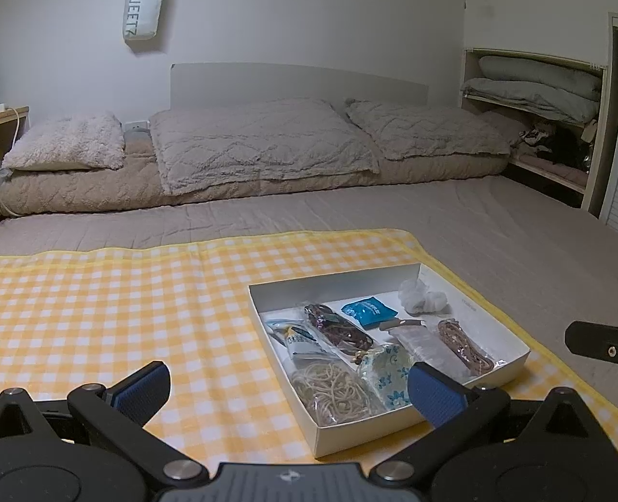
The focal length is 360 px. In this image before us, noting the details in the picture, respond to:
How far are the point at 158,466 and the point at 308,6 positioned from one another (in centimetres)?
152.9

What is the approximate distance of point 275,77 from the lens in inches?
50.57

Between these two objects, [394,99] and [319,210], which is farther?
[394,99]

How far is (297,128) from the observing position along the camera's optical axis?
3.774ft

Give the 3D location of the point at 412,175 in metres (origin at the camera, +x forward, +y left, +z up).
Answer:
(1.239, -0.369, 0.272)

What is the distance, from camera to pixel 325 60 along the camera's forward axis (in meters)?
1.330

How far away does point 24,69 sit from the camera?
2.856 feet

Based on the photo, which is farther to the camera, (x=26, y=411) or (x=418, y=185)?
(x=418, y=185)

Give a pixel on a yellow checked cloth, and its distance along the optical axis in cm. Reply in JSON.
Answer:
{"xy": [96, 304], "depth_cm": 50.8}

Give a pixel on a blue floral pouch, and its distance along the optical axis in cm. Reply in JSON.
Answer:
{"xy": [386, 375], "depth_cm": 37.2}

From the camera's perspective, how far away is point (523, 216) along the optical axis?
3.389ft

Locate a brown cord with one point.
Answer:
(465,345)

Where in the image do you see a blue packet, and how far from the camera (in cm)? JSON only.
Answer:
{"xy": [368, 312], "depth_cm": 52.7}

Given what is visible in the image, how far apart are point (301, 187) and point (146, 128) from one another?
59.9 centimetres

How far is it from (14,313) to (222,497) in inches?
23.74

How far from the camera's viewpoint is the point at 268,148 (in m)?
1.063

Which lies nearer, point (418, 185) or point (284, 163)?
point (284, 163)

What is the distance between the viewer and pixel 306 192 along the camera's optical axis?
109.1 cm

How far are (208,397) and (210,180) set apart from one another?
720 millimetres

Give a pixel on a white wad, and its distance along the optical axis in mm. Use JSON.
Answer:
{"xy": [423, 298], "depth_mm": 542}

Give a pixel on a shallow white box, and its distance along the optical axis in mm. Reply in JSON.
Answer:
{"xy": [504, 369], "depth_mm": 376}

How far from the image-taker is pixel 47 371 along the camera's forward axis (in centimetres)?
35.0

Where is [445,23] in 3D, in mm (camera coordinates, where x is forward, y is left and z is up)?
(1426, -682, 1130)
